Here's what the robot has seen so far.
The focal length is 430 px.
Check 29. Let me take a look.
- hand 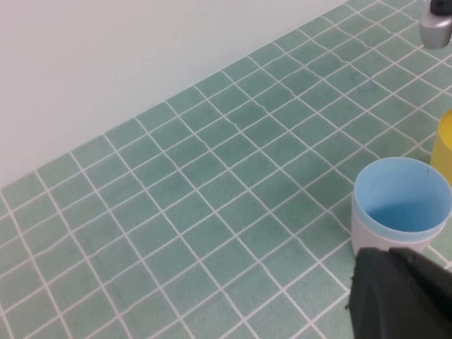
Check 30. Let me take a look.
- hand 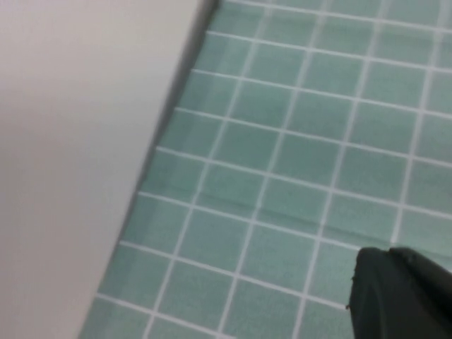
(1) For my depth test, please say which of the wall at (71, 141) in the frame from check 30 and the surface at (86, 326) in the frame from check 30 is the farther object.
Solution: Seen from the camera, of the wall at (71, 141) in the frame from check 30 and the surface at (86, 326) in the frame from check 30 the further one is the wall at (71, 141) in the frame from check 30.
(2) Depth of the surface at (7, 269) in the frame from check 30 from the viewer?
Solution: The estimated depth of the surface at (7, 269) in the frame from check 30 from the camera is 36.4 cm.
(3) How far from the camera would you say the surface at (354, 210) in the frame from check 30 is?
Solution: The distance from the camera to the surface at (354, 210) in the frame from check 30 is 34.8 cm.
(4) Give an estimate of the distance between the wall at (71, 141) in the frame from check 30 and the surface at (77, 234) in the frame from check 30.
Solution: As the crow flies, the wall at (71, 141) in the frame from check 30 to the surface at (77, 234) in the frame from check 30 is 9.1 cm.
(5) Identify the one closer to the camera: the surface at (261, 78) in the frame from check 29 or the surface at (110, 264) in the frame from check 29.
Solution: For the surface at (261, 78) in the frame from check 29 versus the surface at (110, 264) in the frame from check 29, closer to the camera is the surface at (110, 264) in the frame from check 29.
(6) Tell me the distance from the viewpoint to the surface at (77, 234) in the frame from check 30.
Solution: The range from the camera to the surface at (77, 234) in the frame from check 30 is 36.7 cm.
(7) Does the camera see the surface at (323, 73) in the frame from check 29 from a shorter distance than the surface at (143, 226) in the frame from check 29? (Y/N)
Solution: N
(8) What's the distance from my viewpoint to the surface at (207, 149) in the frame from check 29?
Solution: Along the camera's viewing axis, the surface at (207, 149) in the frame from check 29 is 51.6 cm out.
